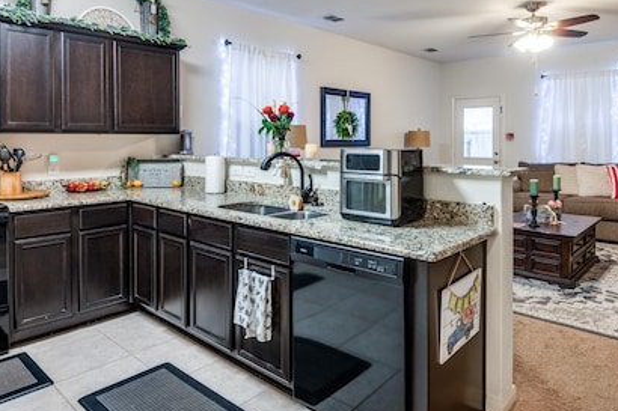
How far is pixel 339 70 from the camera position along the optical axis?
20.0 ft

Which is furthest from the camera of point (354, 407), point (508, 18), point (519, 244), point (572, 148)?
point (572, 148)

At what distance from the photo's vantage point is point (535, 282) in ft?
13.9

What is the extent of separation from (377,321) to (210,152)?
123 inches

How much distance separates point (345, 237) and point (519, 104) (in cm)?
644

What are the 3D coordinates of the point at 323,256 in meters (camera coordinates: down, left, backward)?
(0.23, -0.07, -2.10)

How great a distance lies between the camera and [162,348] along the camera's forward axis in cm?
299

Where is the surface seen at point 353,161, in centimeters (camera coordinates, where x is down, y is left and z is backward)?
(-24, -23, -238)

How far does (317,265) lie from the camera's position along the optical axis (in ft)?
7.02

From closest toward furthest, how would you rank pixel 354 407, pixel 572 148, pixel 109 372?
1. pixel 354 407
2. pixel 109 372
3. pixel 572 148

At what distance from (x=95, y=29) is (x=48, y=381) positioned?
93.6 inches

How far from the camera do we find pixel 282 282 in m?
2.35

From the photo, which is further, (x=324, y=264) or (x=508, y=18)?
(x=508, y=18)

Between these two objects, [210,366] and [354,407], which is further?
[210,366]

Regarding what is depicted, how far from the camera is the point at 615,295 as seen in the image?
3890mm

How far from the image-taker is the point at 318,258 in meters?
2.12

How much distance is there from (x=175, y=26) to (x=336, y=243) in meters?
3.17

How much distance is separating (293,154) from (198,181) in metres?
1.20

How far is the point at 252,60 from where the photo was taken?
4907mm

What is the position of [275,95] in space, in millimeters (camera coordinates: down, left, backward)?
(-1299, 396, -5206)

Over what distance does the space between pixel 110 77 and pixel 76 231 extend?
46.8 inches

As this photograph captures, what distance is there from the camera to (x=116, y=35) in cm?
339

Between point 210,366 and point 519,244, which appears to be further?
point 519,244
